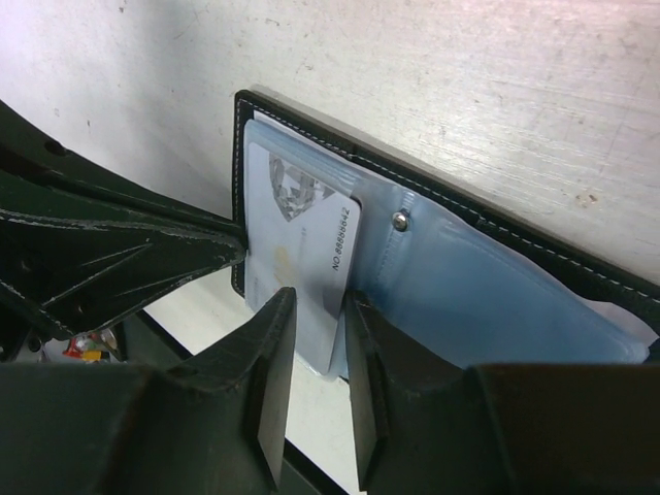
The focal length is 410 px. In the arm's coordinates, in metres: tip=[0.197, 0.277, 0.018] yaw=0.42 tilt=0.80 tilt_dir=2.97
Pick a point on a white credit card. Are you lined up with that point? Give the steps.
White credit card: pixel (301, 224)
Where the gripper would land if lowered vertically: (323, 294)
Offset right in the image ≈ -0.011 m
Offset up in the image ≈ 0.026 m
Image right, in the arm's axes = (cos(yaw), sin(yaw)) = (cos(0.42), sin(0.42)) = (0.913, 0.408)
Image up, in the arm's axes = (-sin(yaw), cos(yaw)) = (-0.408, 0.913)
Move = offset right × image right + offset up × image up = -0.011 × (0.913, 0.408) + 0.026 × (-0.408, 0.913) = (-0.021, 0.019) m
New position = tip + move = (0.197, 0.277) + (-0.021, 0.019) = (0.176, 0.296) m
Distance to move = √((-0.021)² + 0.019²) = 0.028 m
Lined up (within 0.02 m)? 0.028 ≥ 0.02, so no
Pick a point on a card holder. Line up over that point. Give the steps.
Card holder: pixel (475, 284)
Where the gripper would land if lowered vertically: (323, 294)
Offset right in the image ≈ 0.053 m
Offset up in the image ≈ 0.026 m
Image right, in the arm's axes = (cos(yaw), sin(yaw)) = (cos(0.42), sin(0.42)) = (0.913, 0.408)
Image up, in the arm's axes = (-sin(yaw), cos(yaw)) = (-0.408, 0.913)
Move = offset right × image right + offset up × image up = 0.053 × (0.913, 0.408) + 0.026 × (-0.408, 0.913) = (0.038, 0.045) m
New position = tip + move = (0.197, 0.277) + (0.038, 0.045) = (0.235, 0.322) m
Distance to move = √(0.038² + 0.045²) = 0.059 m
Lined up before moving (within 0.02 m)? 0.059 ≥ 0.02, so no
